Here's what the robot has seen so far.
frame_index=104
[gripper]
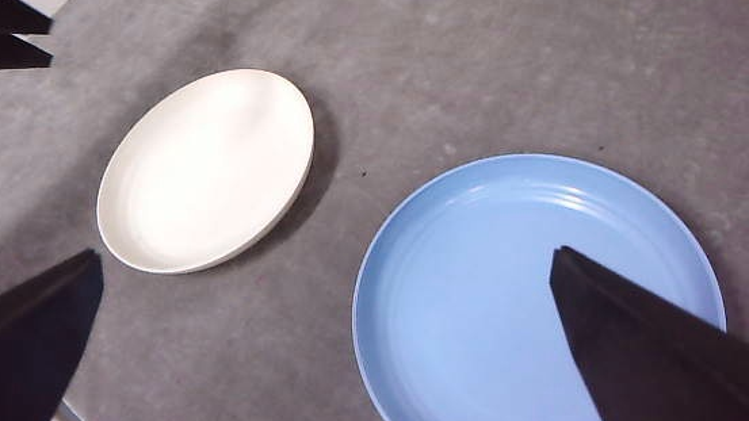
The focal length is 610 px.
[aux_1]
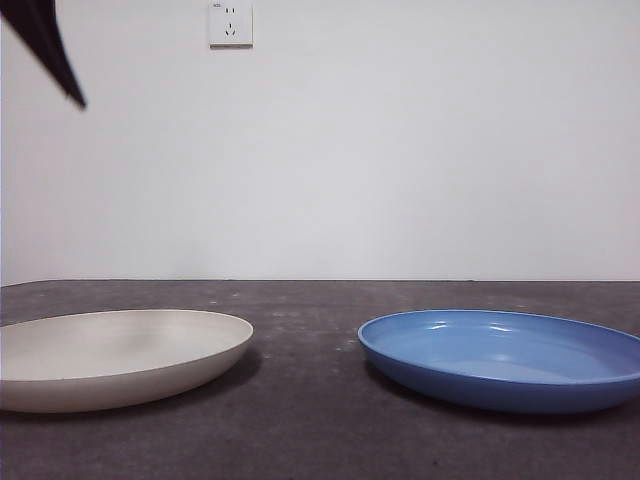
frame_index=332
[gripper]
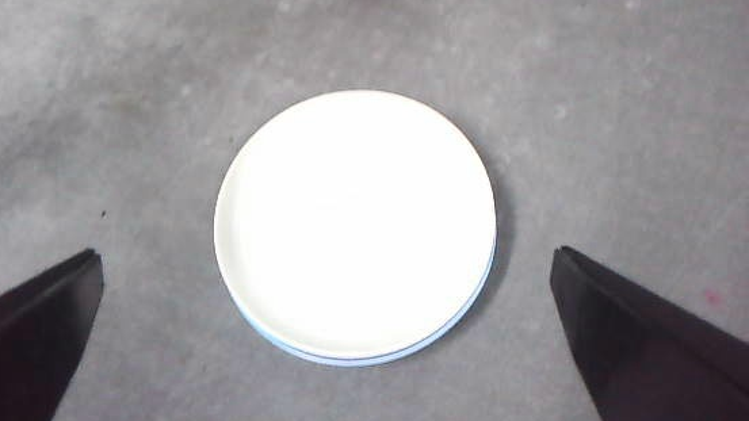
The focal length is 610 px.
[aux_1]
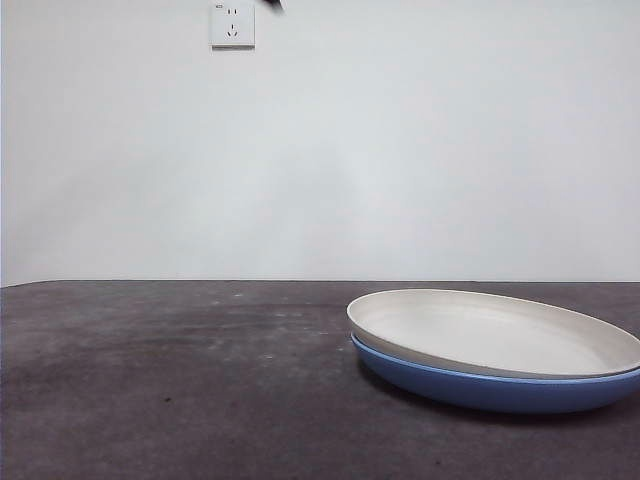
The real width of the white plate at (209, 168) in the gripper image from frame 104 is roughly 197 mm.
